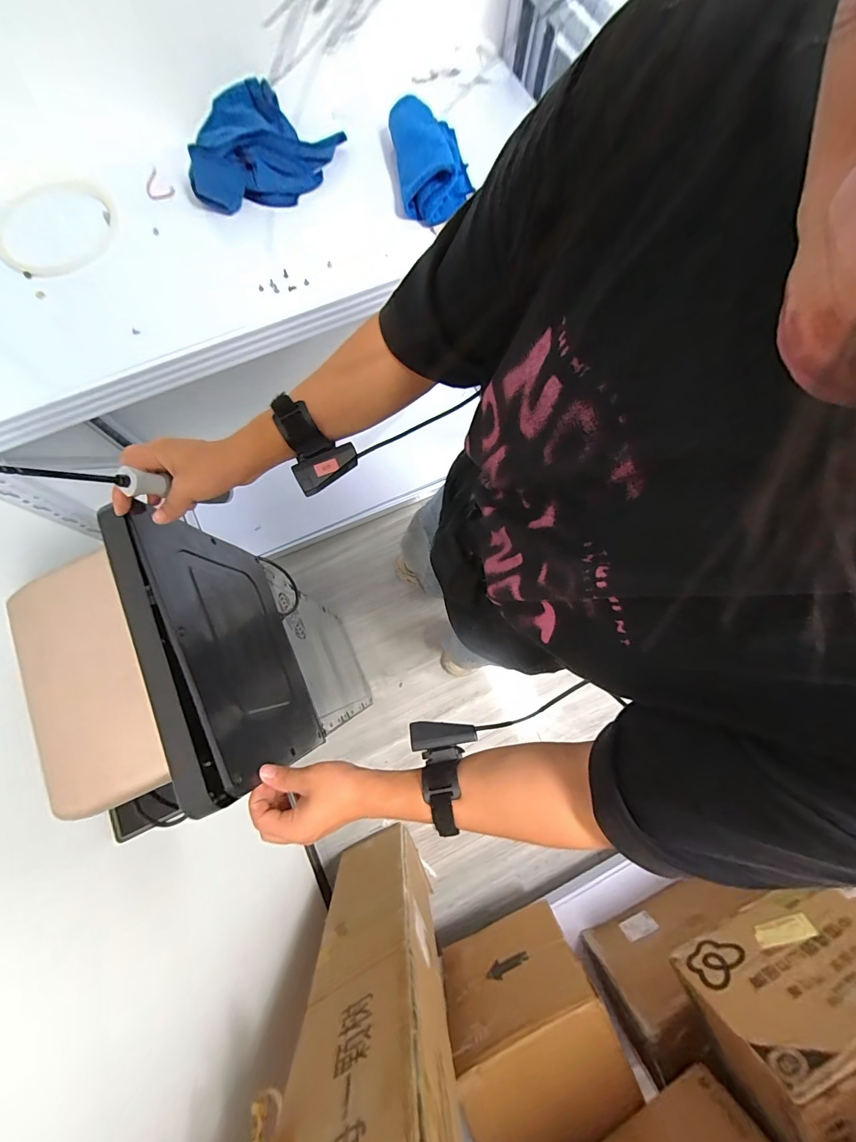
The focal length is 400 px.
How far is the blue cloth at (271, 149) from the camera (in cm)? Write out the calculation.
Edges: (274, 92), (201, 203)
Physical span ≈ 21.5 cm
Span in the image = √((274 − 201)² + (203 − 92)²) = 133 px
Distance from the camera = focal length × physical span / span in the image = 400 × 21.5 / 133 = 64.7 cm
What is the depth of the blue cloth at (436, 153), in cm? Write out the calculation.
Edges: (403, 97), (446, 222)
Physical span ≈ 21.2 cm
Span in the image = √((446 − 403)² + (222 − 97)²) = 132 px
Distance from the camera = focal length × physical span / span in the image = 400 × 21.2 / 132 = 64.2 cm
